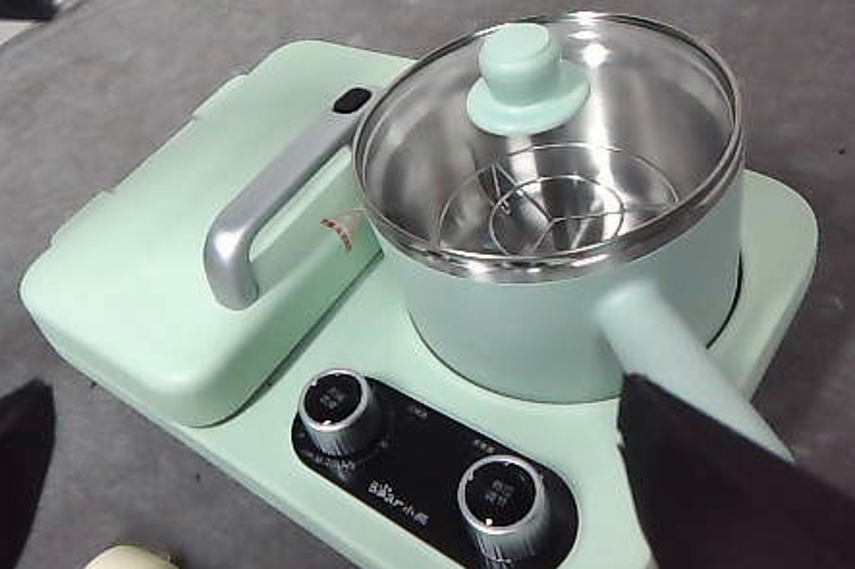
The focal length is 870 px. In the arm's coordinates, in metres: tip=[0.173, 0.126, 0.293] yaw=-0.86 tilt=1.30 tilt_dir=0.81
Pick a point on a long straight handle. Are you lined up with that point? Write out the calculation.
Long straight handle: at (653, 344)
Where the gripper would land, going straight down: below the image
Gap right in the image ≈ 0.064 m
Gap up in the image ≈ 0.131 m
Image right, in the arm's axes = (cos(yaw), sin(yaw)) = (cos(-0.86), sin(-0.86)) = (0.652, -0.758)
Image up, in the arm's axes = (-sin(yaw), cos(yaw)) = (0.758, 0.652)
Move = gap right × image right + gap up × image up = 0.064 × (0.652, -0.758) + 0.131 × (0.758, 0.652) = (0.141, 0.037) m
New position = tip + move = (0.173, 0.126) + (0.141, 0.037) = (0.314, 0.163) m
Distance to move = √(0.141² + 0.037²) = 0.146 m
Lined up (within 0.02 m)? 0.146 ≥ 0.02, so no
